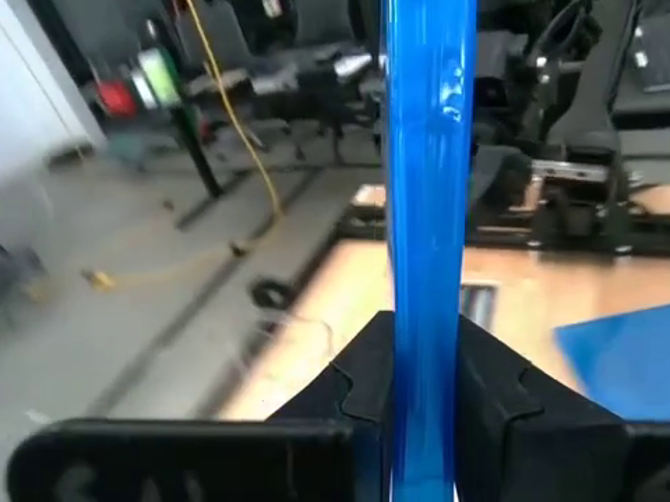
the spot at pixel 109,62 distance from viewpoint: 11.6 feet
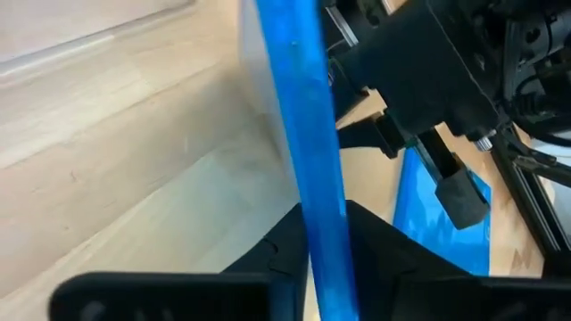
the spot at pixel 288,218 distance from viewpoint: 0.3 feet
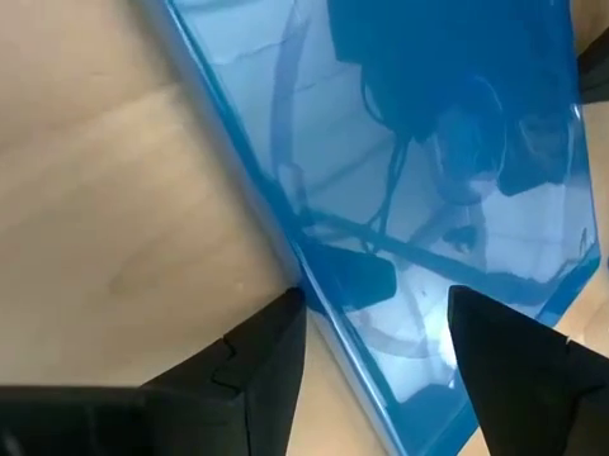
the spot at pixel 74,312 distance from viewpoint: 0.3 feet
